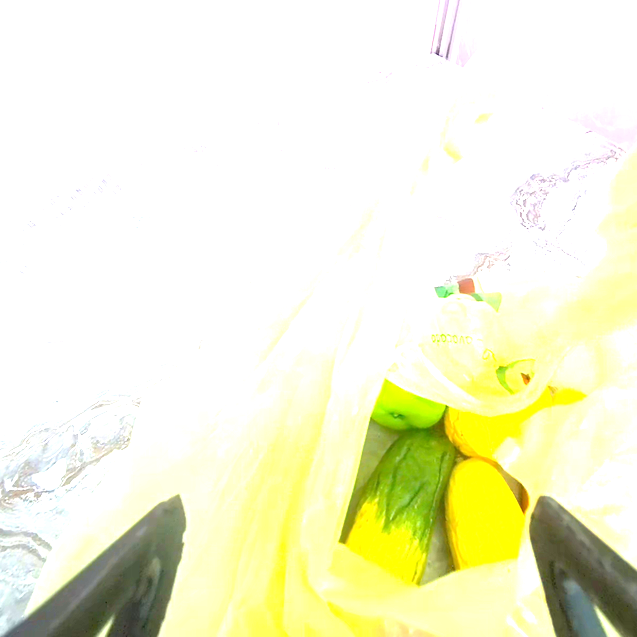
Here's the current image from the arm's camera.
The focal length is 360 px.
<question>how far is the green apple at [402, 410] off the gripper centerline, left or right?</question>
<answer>1.2 in right</answer>
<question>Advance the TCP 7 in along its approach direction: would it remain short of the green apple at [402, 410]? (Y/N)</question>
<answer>N</answer>
